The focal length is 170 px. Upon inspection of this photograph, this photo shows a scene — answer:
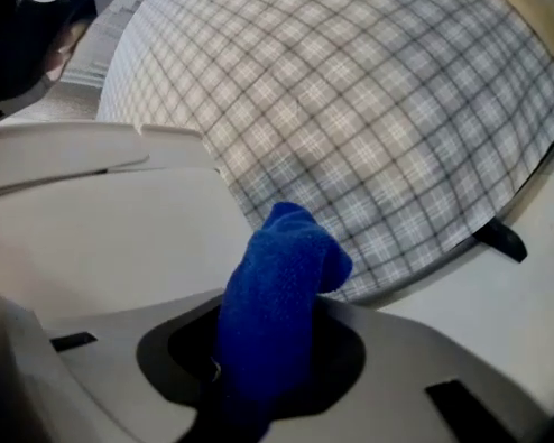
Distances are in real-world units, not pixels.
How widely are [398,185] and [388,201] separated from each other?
0.111 feet

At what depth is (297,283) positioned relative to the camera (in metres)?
0.08

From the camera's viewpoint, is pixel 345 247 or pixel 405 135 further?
pixel 345 247

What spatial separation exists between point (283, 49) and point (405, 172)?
1.165 feet

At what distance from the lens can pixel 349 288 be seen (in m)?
0.36

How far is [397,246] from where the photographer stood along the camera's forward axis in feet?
0.98

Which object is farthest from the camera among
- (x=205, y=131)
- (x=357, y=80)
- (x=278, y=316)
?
(x=205, y=131)

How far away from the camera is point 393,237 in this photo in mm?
298

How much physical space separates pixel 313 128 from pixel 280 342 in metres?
0.34

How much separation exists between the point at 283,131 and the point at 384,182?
0.22 meters

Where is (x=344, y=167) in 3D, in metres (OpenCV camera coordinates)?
(0.129, -0.099, 0.300)

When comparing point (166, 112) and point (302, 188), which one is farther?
point (166, 112)

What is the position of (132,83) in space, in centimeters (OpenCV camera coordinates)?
(-62.8, -60.2, 44.2)

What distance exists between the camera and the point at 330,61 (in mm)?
245

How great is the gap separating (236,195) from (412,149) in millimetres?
378

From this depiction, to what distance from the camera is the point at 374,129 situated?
26.2cm

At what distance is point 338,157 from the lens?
29.9cm

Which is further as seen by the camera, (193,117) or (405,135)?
(193,117)

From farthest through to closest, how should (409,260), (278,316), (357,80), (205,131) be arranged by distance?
(205,131) → (409,260) → (357,80) → (278,316)

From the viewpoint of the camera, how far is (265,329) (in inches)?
2.71

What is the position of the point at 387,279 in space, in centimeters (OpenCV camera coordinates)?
(23.0, 12.4, 32.0)

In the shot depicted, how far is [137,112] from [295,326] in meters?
0.85

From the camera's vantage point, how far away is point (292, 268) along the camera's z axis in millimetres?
76
